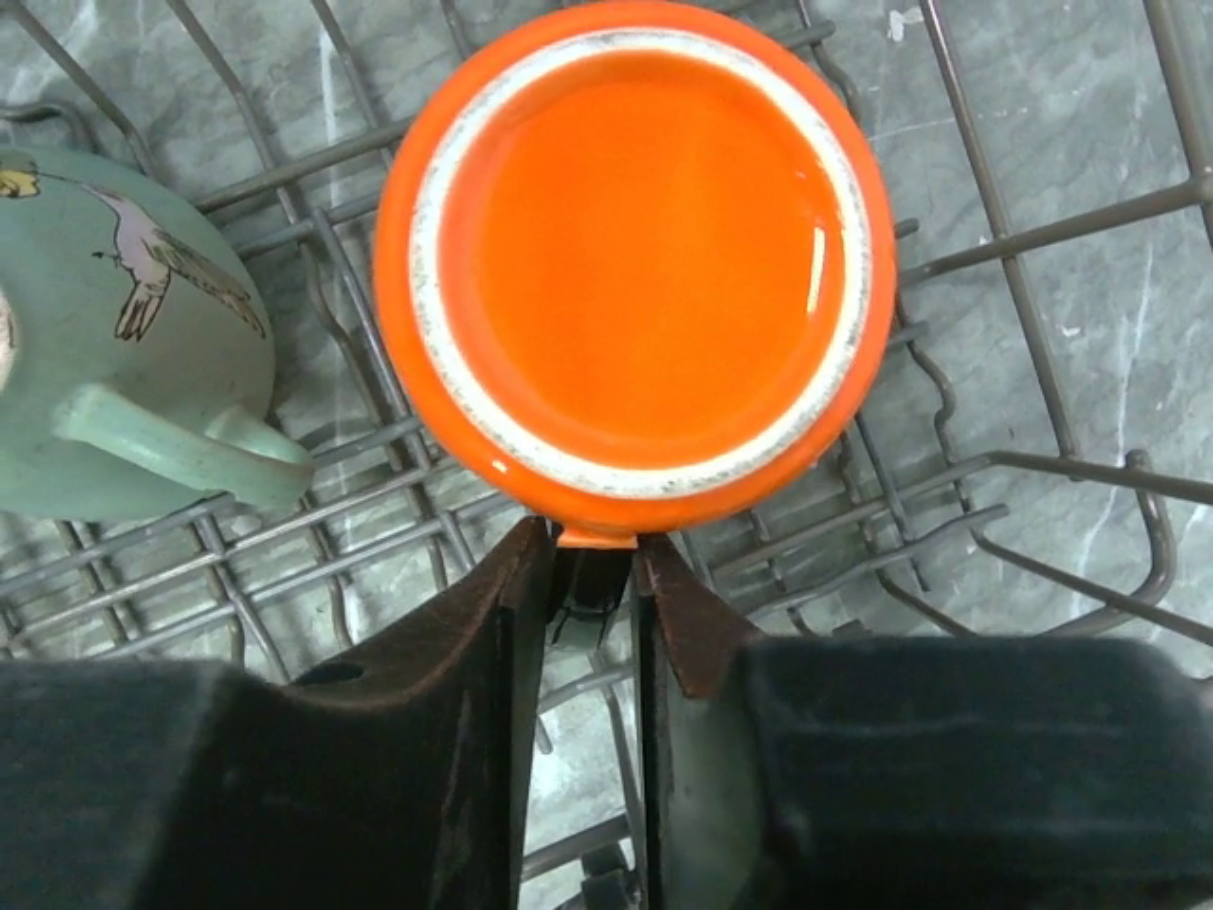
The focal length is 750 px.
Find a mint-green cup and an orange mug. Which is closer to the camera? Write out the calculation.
Mint-green cup: at (114, 342), depth: about 14.3 cm
Orange mug: at (635, 266), depth: about 11.4 cm
Depths: 11.4 < 14.3
Closer to the camera: orange mug
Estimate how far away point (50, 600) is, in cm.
20.1
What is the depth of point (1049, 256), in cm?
21.7
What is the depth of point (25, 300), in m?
0.131
